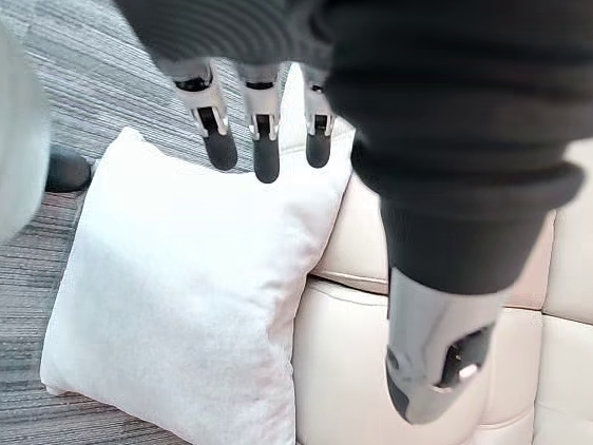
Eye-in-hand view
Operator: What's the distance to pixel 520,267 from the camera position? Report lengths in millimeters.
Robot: 66
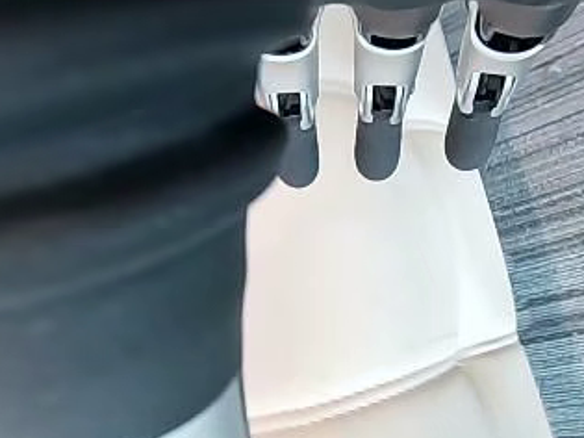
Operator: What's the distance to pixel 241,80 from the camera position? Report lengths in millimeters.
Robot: 62
